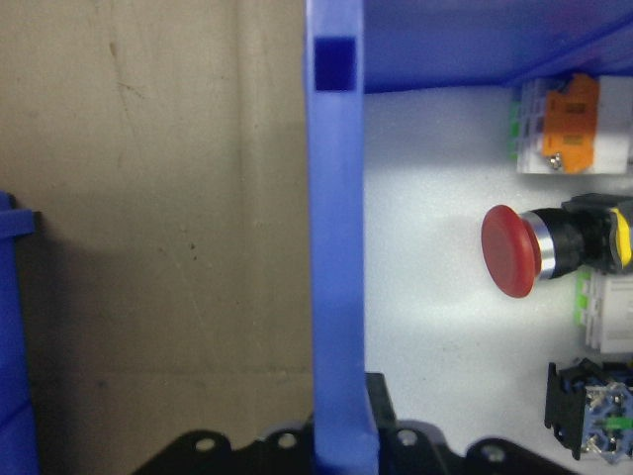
Operator: I need the width of the orange-capped block. Use mm.
Robot: 23 millimetres
Operator: What's the camera's distance to the orange-capped block? Use mm.
Robot: 205 millimetres
Operator: Whats the length of the orange-capped block
Use mm.
Robot: 42 millimetres
